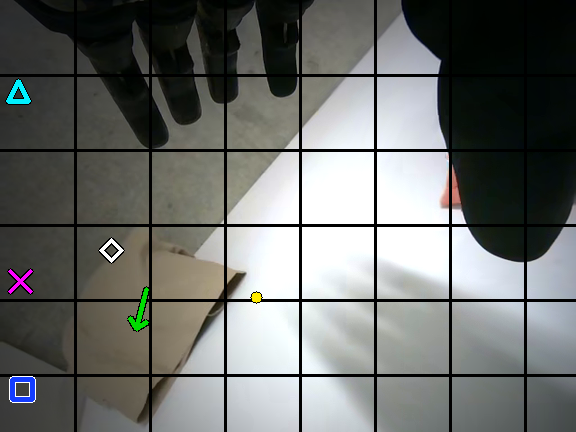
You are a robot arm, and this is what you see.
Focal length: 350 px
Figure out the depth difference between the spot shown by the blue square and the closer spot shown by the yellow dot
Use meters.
0.159m.
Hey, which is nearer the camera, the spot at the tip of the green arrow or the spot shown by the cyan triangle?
The spot at the tip of the green arrow.
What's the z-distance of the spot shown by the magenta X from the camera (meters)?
0.612m.
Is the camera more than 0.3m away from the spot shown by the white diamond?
Yes.
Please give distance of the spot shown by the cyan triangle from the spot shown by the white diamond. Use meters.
0.301m.
